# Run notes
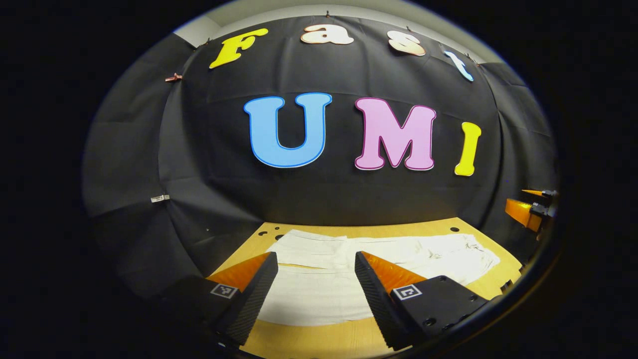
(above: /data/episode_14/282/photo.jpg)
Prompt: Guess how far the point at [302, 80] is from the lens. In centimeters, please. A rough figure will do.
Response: 45

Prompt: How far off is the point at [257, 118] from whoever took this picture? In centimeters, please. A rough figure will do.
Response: 49

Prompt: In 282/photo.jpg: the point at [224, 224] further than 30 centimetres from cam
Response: yep

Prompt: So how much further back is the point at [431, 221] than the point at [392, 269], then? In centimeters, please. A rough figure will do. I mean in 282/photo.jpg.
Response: 49

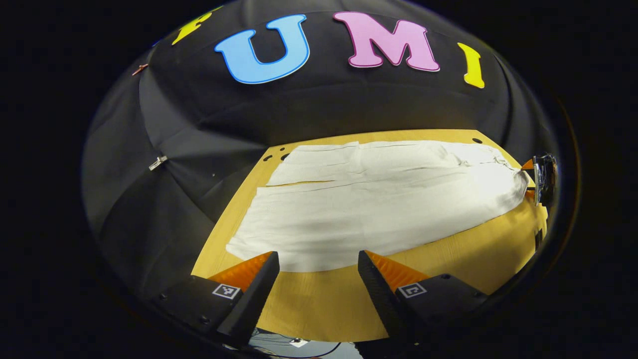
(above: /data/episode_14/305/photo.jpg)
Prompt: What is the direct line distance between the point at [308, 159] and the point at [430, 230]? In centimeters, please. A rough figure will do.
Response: 43

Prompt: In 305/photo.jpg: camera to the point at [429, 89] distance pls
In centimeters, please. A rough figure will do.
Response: 35

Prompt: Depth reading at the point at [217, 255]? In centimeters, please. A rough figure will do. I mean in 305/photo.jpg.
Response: 28

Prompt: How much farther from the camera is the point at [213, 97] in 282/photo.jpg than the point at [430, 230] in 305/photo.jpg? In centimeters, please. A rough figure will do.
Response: 26

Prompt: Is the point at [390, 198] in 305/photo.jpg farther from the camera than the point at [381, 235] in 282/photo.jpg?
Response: nope

